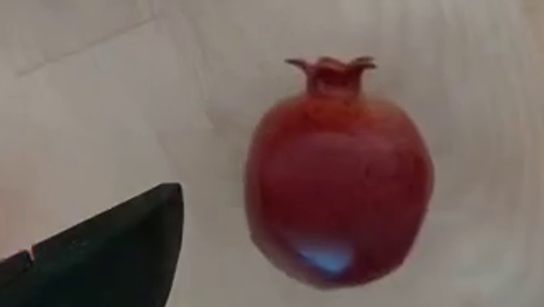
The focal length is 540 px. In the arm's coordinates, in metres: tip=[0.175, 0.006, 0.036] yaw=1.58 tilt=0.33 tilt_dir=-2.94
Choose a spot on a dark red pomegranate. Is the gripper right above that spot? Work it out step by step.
Dark red pomegranate: pixel (339, 173)
Spot straight below the gripper: (377, 200)
Gap right in the image ~ -0.008 m
Gap up in the image ~ 0.006 m
Image right, in the arm's axes = (cos(yaw), sin(yaw)) = (cos(1.58), sin(1.58)) = (-0.009, 1.000)
Image up, in the arm's axes = (-sin(yaw), cos(yaw)) = (-1.000, -0.009)
Move = gap right * image right + gap up * image up = -0.008 * (-0.009, 1.000) + 0.006 * (-1.000, -0.009) = (-0.006, -0.008) m
New position = tip + move = (0.175, 0.006) + (-0.006, -0.008) = (0.169, -0.002) m
Length of the move = sqrt((-0.006)**2 + (-0.008)**2) = 0.010 m
Lined up (within 0.02 m)? 0.010 < 0.02, so yes
